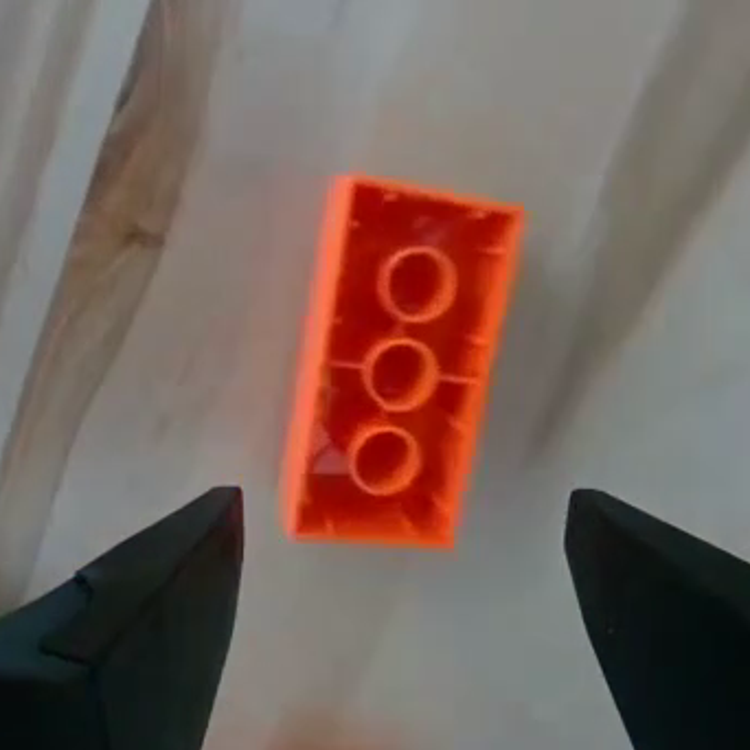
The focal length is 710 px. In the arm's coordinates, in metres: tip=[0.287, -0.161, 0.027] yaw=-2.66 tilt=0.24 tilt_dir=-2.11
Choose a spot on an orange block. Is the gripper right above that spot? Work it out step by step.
Orange block: at (400, 367)
Spot straight below the gripper: (380, 473)
Error right in the picture ≈ 0.004 m
Error up in the picture ≈ 0.019 m
Picture right, in the arm's axes = (cos(yaw), sin(yaw)) = (cos(-2.66), sin(-2.66)) = (-0.886, -0.463)
Picture up, in the arm's axes = (-sin(yaw), cos(yaw)) = (0.463, -0.886)
Move = error right × picture right + error up × picture up = 0.004 × (-0.886, -0.463) + 0.019 × (0.463, -0.886) = (0.005, -0.019) m
Target = tip + move = (0.287, -0.161) + (0.005, -0.019) = (0.292, -0.180) m
Length of the move = √(0.005² + (-0.019)²) = 0.01965 m
Lined up (within 0.02 m)? 0.01965 < 0.02, so yes
